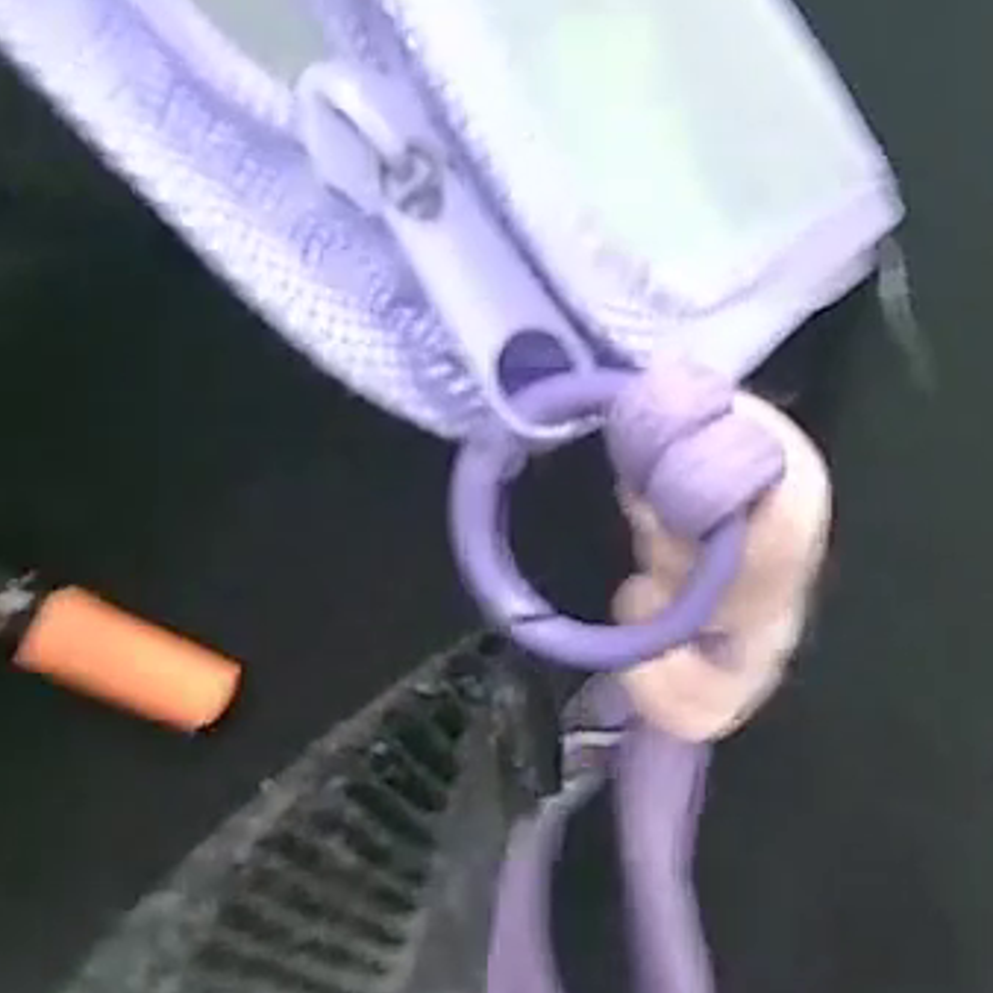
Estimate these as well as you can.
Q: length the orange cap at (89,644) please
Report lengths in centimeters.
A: My estimate is 2.7 centimeters.
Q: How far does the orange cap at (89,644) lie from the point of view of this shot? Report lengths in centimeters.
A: I'd say 17.8 centimeters.
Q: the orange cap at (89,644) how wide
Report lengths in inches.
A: The orange cap at (89,644): about 0.4 inches.
